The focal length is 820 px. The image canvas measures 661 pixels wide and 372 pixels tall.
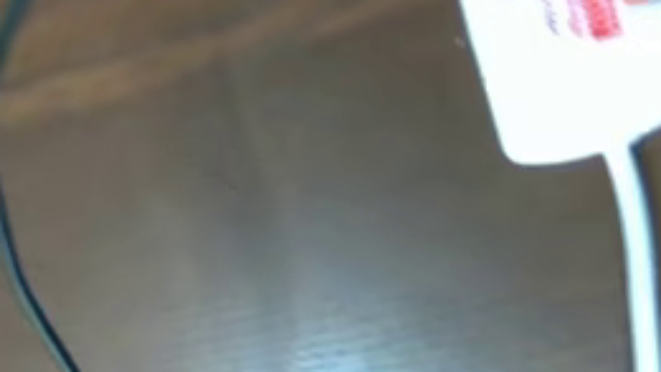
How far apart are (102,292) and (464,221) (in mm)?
151

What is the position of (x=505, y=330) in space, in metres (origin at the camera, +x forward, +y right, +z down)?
(0.317, 0.062, 0.053)

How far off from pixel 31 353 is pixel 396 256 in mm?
169

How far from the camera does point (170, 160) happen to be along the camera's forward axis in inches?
12.95

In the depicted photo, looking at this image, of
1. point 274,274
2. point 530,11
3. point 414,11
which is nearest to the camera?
point 530,11

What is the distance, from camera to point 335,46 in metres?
0.313

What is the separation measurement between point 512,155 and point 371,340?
91 mm

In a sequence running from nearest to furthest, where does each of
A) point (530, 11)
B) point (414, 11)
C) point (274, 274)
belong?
point (530, 11) < point (414, 11) < point (274, 274)

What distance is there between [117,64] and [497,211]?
156mm

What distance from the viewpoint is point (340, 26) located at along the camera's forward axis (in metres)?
0.312

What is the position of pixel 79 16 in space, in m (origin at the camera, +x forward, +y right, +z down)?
(0.327, -0.102, -0.069)

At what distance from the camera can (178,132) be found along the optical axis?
327 millimetres

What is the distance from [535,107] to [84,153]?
17.3 cm

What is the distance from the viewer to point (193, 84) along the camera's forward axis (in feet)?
1.060

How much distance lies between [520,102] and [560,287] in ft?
0.239

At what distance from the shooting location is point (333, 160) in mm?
319

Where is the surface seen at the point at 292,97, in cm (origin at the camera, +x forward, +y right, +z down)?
(31.8, -1.6, -3.3)

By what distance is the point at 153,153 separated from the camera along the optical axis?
1.082ft

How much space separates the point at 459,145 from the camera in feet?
1.022

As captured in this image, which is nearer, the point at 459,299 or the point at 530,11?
the point at 530,11

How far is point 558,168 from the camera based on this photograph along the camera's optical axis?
0.307m
